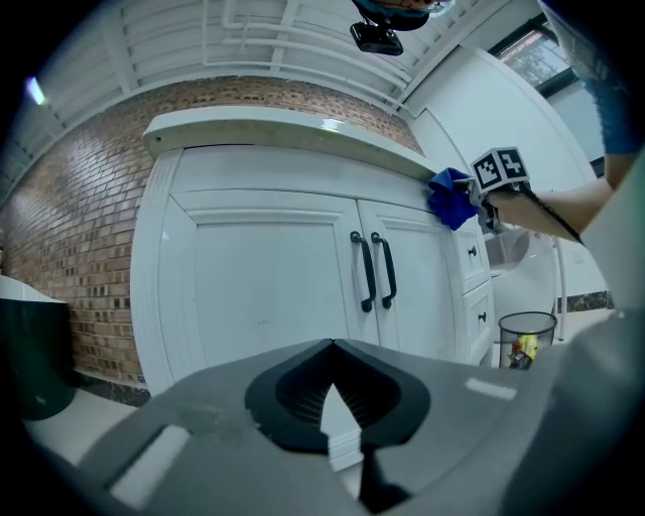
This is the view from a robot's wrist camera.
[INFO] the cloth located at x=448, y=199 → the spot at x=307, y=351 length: 44 cm
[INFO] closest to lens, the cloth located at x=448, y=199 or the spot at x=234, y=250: The spot at x=234, y=250
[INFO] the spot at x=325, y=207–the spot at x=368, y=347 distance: 19 cm
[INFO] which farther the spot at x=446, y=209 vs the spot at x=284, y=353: The spot at x=446, y=209
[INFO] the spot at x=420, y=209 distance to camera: 31 cm
